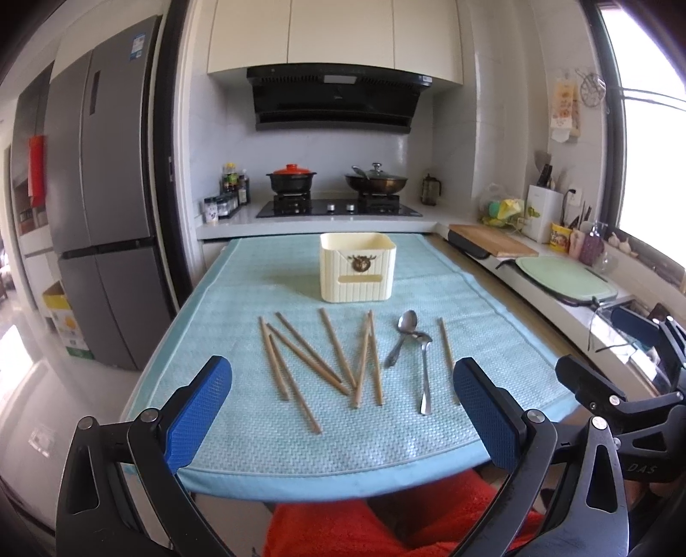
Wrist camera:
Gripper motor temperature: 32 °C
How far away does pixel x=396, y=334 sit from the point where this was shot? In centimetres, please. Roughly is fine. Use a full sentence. The range from the camera to pixel x=396, y=334 is 50 centimeters.
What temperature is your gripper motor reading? 32 °C
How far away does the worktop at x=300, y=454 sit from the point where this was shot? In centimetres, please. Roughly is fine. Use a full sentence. The range from the camera to the worktop at x=300, y=454 is 27 centimeters.
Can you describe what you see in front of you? I see a kitchen where a cloth-covered table holds scattered chopsticks, two metal utensils and a cream container, with a stove, counters and a fridge around it and black gripper jaws with blue pads in the foreground.
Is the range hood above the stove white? No, it's black.
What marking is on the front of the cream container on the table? A dark emblem that looks like an animal's head
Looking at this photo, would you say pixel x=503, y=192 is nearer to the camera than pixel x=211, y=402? No
